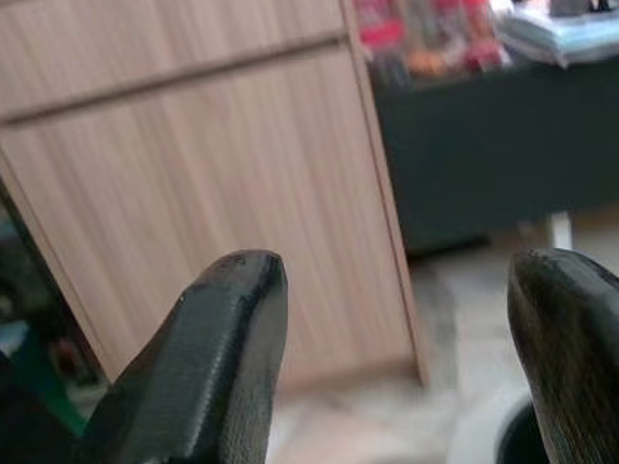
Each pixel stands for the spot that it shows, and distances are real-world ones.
est. distance the spot at pixel <16, 49> to the spot at pixel <136, 53> = 17 cm.
line length the spot at pixel <210, 90> to the spot at pixel <174, 243> = 28 cm.
the spot at pixel <163, 97> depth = 93 cm.
depth to the spot at pixel <87, 270> = 106 cm.
depth at the spot at pixel <174, 243> = 104 cm.
